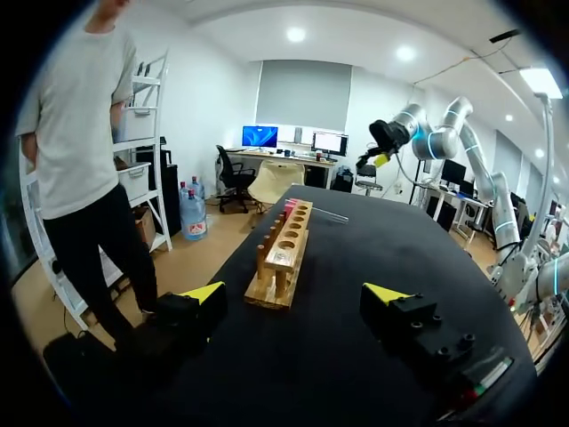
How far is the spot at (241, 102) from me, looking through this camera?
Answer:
270.9 cm.
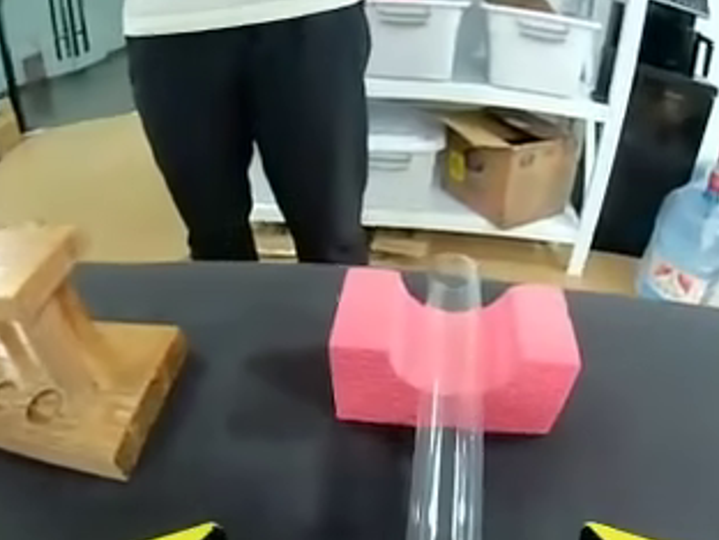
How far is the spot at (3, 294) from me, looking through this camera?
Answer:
10.2 cm.
